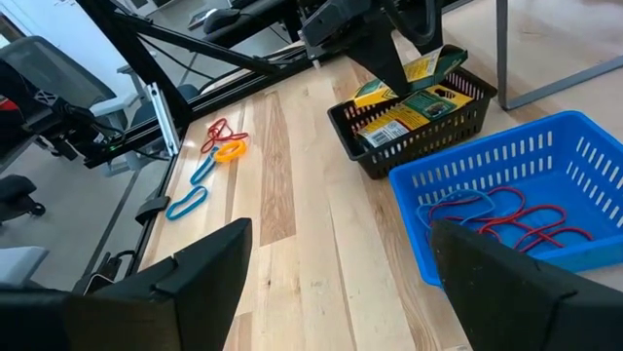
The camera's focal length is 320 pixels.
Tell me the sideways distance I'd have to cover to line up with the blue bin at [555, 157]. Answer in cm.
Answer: right: 19.6 centimetres
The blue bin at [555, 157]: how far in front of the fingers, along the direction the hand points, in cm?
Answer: 16.0 centimetres
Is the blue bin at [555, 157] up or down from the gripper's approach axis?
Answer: down
